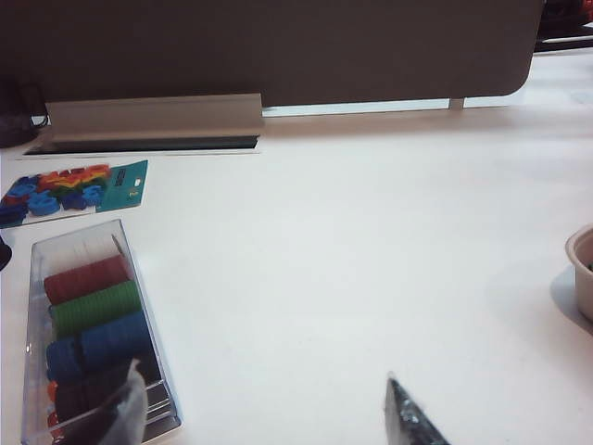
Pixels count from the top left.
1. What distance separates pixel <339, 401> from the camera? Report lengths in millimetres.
approximately 266 mm
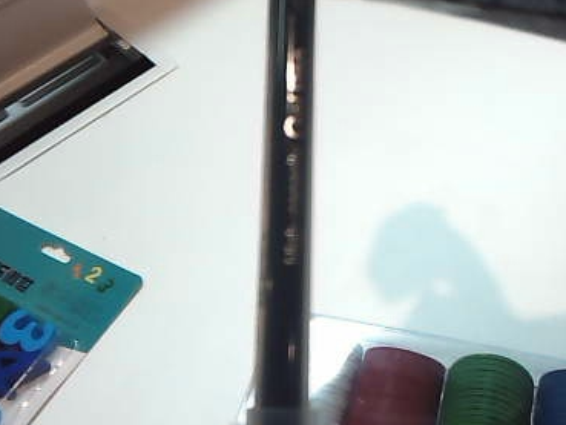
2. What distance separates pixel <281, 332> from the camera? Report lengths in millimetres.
approximately 101 mm
